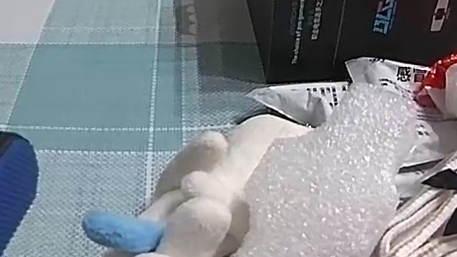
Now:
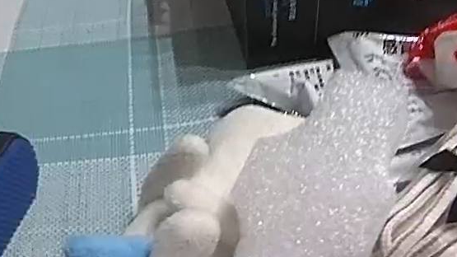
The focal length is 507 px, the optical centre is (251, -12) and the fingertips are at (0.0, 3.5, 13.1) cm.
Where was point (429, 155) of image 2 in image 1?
[432, 173]
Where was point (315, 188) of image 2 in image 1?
[324, 188]
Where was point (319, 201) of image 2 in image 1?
[327, 200]
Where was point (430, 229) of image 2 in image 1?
[427, 240]
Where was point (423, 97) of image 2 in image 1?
[431, 123]
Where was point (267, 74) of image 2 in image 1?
[285, 88]
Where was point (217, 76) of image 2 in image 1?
[238, 86]
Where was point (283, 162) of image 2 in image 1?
[296, 162]
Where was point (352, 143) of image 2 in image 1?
[361, 150]
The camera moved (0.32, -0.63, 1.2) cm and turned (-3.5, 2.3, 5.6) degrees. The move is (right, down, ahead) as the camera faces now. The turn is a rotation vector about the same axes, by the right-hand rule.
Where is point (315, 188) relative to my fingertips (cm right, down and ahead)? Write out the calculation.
Same point in image 1: (324, 188)
Lens distortion: large, but it has little effect on this depth
Corrected for the turn = (324, 188) rotated by (3.5, -2.3, -5.6) degrees = (319, 145)
Shift in y = 145 − 188 = -43 px
Pixels from centre = 145 − (-12) = 157 px
Depth = (focal length × move down − pixels from centre × move ahead) / shift = (507 × (-0.63) − 157 × 1.2) / (-43) = (-319.41 − 188.4) / (-43) = -507.81 / (-43) = 11.8 cm
Right of the camera ≈ 1.6 cm
Down from the camera ≈ 4.9 cm
Offset = (right, down, depth) − fingertips = (1.6, 4.9, 11.8) − (0.0, 3.5, 13.1) = (1.6, 1.4, -1.3) cm
Would closing now pinch that exact spot? maybe
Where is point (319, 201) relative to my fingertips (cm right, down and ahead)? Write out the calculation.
Same point in image 1: (327, 200)
Lens distortion: large, but it has little effect on this depth
Corrected for the turn = (327, 200) rotated by (3.5, -2.3, -5.6) degrees = (323, 156)
Shift in y = 156 − 201 = -45 px
Pixels from centre = 156 − (-12) = 168 px
Depth = (focal length × move down − pixels from centre × move ahead) / shift = (507 × (-0.63) − 168 × 1.2) / (-45) = (-319.41 − 201.6) / (-45) = -521.01 / (-45) = 11.6 cm
Right of the camera ≈ 1.7 cm
Down from the camera ≈ 5.2 cm
Offset = (right, down, depth) − fingertips = (1.7, 5.2, 11.6) − (0.0, 3.5, 13.1) = (1.7, 1.7, -1.5) cm
Would closing now pinch that exact spot? maybe
